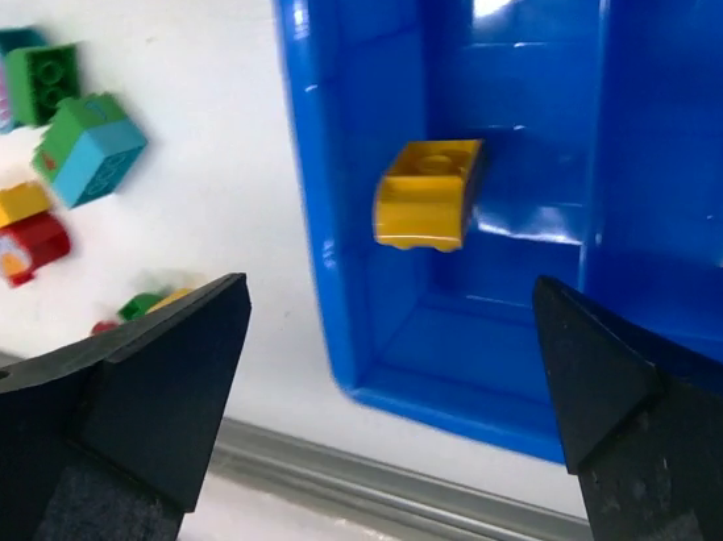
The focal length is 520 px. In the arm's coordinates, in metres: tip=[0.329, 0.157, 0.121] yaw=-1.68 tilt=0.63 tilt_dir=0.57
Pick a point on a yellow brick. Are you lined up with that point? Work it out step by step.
Yellow brick: pixel (428, 194)
Where the gripper would land if lowered vertically: (437, 238)
Error right in the picture ≈ -0.006 m
Error up in the picture ≈ 0.013 m
Picture right, in the arm's axes = (cos(yaw), sin(yaw)) = (cos(-1.68), sin(-1.68)) = (-0.109, -0.994)
Picture up, in the arm's axes = (-sin(yaw), cos(yaw)) = (0.994, -0.109)
Move = error right * picture right + error up * picture up = -0.006 * (-0.109, -0.994) + 0.013 * (0.994, -0.109) = (0.014, 0.005) m
Target = tip + move = (0.329, 0.157) + (0.014, 0.005) = (0.343, 0.162) m
Length of the move = sqrt(0.014^2 + 0.005^2) = 0.015 m
Lined up (within 0.02 m)? 0.015 < 0.02, so yes
